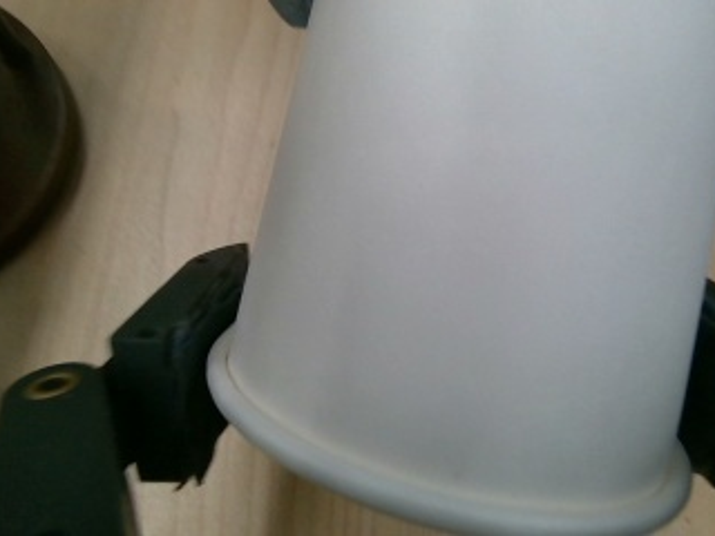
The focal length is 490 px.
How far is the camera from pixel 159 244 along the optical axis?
0.515ft

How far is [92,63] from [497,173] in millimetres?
174

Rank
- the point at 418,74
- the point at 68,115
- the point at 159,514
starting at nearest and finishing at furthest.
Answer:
the point at 418,74 < the point at 159,514 < the point at 68,115

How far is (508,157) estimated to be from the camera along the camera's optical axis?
47 mm

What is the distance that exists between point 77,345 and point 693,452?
15.3 cm

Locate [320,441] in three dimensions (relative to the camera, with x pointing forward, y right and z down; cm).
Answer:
(5.4, -0.4, 1.9)

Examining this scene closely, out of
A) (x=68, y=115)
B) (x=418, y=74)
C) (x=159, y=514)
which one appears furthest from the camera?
(x=68, y=115)

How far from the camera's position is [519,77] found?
4.7 centimetres

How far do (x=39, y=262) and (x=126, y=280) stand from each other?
27 millimetres

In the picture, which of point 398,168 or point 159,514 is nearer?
point 398,168

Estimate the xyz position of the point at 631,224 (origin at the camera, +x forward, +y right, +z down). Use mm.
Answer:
(49, 28, -5)

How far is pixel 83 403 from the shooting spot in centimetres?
5.3

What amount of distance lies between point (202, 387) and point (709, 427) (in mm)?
66

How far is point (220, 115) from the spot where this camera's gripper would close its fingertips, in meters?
0.104

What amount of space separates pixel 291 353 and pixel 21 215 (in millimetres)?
130

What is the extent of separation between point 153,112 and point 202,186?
3.3 cm

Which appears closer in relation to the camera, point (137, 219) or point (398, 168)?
point (398, 168)

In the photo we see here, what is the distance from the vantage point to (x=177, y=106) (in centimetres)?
17.0

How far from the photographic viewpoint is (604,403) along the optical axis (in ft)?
0.163

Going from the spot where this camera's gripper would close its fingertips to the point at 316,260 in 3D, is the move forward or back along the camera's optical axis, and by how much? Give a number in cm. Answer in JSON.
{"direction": "back", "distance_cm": 5.8}

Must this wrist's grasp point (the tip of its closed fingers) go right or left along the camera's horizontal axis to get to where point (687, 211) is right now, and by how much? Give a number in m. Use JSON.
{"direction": "right", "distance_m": 0.022}

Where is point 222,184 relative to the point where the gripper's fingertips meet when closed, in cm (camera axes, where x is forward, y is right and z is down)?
(5.1, -5.9, -3.6)

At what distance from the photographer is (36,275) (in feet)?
0.495

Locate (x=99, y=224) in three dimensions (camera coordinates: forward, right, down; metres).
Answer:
(0.157, -0.082, -0.014)

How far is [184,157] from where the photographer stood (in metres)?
0.165

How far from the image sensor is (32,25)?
0.174 metres
